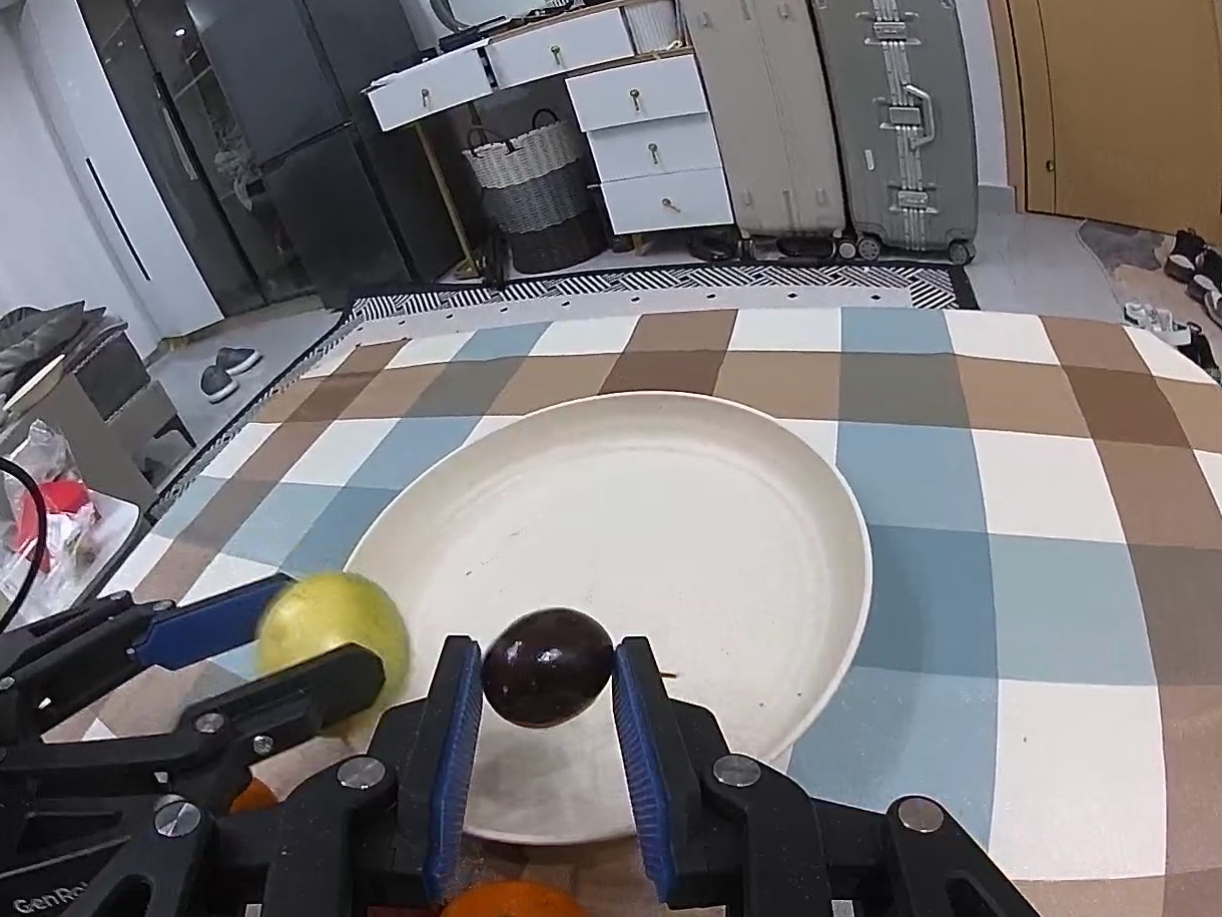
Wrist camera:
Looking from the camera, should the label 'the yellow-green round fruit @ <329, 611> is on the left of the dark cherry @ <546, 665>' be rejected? No.
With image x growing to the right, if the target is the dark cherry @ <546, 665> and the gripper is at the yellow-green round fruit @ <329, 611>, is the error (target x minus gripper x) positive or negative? Positive.
